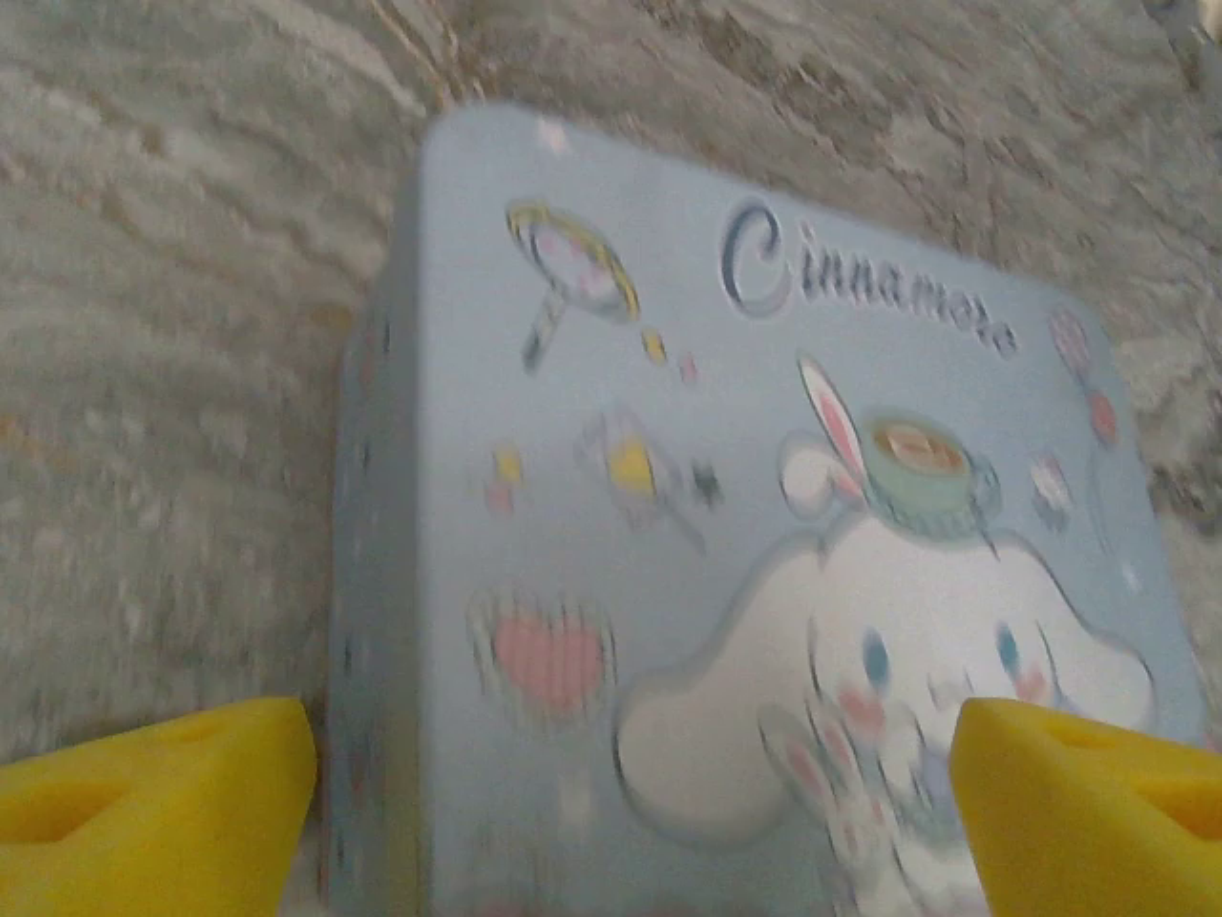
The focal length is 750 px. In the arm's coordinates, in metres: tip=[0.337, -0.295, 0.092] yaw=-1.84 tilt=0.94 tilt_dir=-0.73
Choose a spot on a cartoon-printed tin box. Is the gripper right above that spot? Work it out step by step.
Cartoon-printed tin box: pixel (728, 478)
Going straight down, the gripper lands at: (630, 741)
Error right in the picture ≈ 0.016 m
Error up in the picture ≈ 0.037 m
Picture right, in the arm's axes = (cos(yaw), sin(yaw)) = (cos(-1.84), sin(-1.84)) = (-0.266, -0.964)
Picture up, in the arm's axes = (-sin(yaw), cos(yaw)) = (0.964, -0.266)
Move = error right × picture right + error up × picture up = 0.016 × (-0.266, -0.964) + 0.037 × (0.964, -0.266) = (0.031, -0.025) m
Goal = tip + move = (0.337, -0.295) + (0.031, -0.025) = (0.368, -0.320) m
Distance to move = √(0.031² + (-0.025)²) = 0.040 m
Lined up (within 0.02 m)? 0.040 ≥ 0.02, so no
